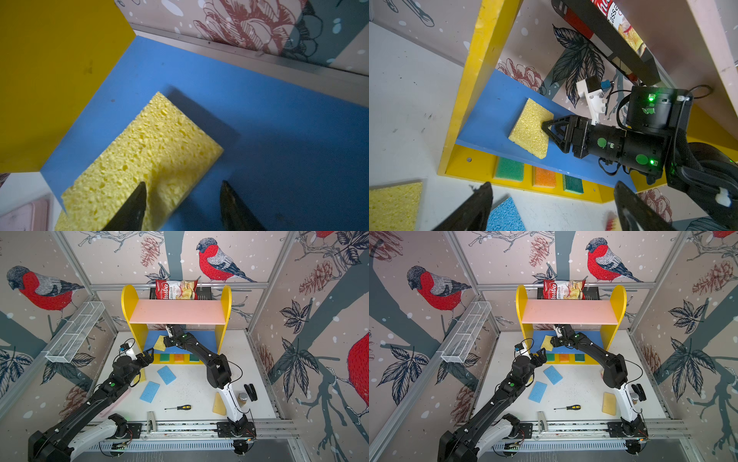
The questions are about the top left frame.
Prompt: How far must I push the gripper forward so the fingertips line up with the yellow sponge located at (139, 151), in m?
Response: 0.023 m

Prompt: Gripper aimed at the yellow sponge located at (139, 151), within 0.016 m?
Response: no

